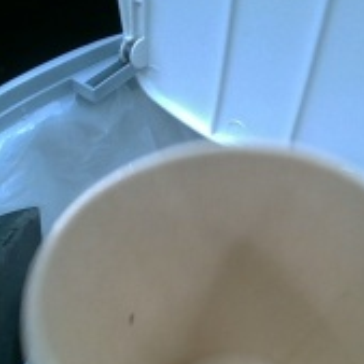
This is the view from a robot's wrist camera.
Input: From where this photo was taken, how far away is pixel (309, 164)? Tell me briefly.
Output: Around 10.5 cm.
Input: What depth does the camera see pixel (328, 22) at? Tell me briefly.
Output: It's 14.6 cm away.
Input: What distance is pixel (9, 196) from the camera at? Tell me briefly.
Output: Its depth is about 17.2 cm.
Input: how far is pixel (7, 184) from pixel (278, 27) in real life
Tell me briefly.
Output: About 11.0 cm apart.
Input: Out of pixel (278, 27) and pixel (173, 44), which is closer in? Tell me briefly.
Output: Pixel (278, 27) is nearer.
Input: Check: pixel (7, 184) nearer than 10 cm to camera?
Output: no
